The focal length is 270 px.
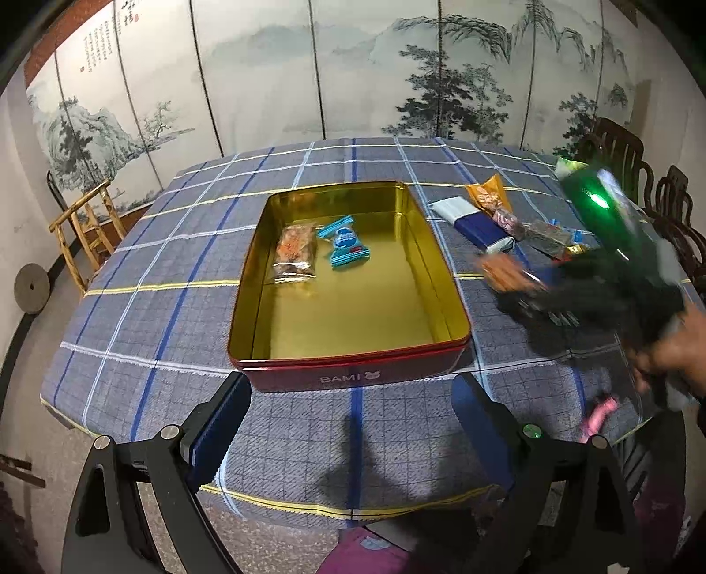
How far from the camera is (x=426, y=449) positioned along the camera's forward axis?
0.170 m

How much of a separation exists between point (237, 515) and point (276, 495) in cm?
4.1

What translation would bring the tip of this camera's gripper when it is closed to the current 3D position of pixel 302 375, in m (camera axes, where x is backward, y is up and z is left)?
(-0.052, -0.018, 0.034)

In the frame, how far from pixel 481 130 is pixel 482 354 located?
3.999 ft

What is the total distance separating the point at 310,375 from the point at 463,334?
11.3cm

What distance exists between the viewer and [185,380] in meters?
0.214

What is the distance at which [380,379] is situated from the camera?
0.648 feet

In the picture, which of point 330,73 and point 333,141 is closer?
point 333,141

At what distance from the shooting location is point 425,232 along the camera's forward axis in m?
0.261

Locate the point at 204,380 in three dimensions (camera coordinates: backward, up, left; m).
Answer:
(-0.214, -0.073, 0.133)

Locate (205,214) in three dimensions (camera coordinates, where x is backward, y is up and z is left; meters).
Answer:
(-0.407, 0.149, 0.253)

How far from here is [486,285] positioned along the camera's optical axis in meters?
0.267

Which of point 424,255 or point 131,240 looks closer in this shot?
point 424,255

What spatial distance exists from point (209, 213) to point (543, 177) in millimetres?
702

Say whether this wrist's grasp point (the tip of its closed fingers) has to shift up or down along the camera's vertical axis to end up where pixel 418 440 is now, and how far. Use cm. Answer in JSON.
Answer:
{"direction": "down", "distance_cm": 6.7}

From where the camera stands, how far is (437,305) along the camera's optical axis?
0.245 metres

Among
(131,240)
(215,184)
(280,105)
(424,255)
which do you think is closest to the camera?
(424,255)

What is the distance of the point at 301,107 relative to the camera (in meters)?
0.920

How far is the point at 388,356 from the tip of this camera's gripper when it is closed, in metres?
0.049

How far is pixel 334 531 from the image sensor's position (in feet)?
0.464

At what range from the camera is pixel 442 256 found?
223mm

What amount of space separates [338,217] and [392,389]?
238mm

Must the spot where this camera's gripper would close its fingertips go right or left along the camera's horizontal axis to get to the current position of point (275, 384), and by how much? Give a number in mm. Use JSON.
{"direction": "left", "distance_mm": 57}

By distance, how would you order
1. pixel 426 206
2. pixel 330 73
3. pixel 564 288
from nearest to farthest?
pixel 564 288 → pixel 426 206 → pixel 330 73

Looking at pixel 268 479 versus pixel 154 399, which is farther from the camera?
pixel 154 399

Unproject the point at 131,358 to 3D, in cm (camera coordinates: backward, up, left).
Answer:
(-22.9, -6.6, 25.0)

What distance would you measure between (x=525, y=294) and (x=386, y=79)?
109.0 centimetres
